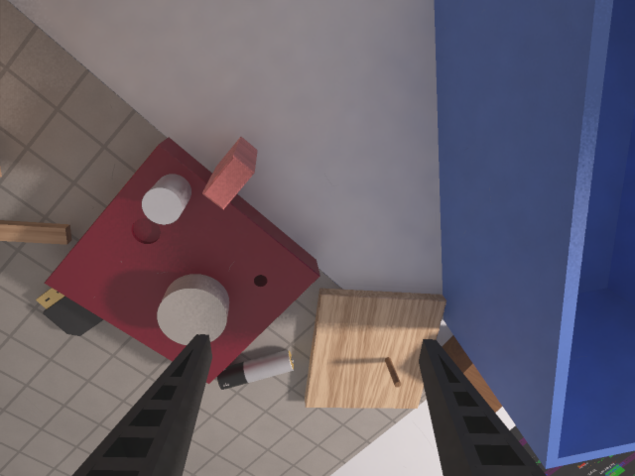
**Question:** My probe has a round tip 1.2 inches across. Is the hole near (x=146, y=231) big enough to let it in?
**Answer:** no

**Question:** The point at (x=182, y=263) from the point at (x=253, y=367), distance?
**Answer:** 3.6 inches

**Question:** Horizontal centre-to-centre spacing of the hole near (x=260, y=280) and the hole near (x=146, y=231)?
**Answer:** 2.7 inches

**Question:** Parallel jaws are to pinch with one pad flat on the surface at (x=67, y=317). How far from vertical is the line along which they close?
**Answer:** 0 deg

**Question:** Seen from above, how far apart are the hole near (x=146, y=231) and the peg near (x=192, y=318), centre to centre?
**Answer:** 2.0 inches

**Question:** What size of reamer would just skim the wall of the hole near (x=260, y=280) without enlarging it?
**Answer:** 0.3 inches

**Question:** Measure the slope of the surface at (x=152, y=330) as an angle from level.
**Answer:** 0 deg

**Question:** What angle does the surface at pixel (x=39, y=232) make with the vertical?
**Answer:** 89 deg

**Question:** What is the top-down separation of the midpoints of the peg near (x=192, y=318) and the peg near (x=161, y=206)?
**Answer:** 2.6 inches

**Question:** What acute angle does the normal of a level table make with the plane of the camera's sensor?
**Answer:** 67 deg

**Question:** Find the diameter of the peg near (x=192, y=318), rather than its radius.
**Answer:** 1.4 inches

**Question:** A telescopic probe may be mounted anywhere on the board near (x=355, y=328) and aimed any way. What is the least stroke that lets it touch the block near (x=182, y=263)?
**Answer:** 0.6 inches

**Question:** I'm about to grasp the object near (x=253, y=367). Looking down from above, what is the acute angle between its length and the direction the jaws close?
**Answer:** 15 deg

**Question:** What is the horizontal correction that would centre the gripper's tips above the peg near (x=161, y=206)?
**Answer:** 2.7 inches

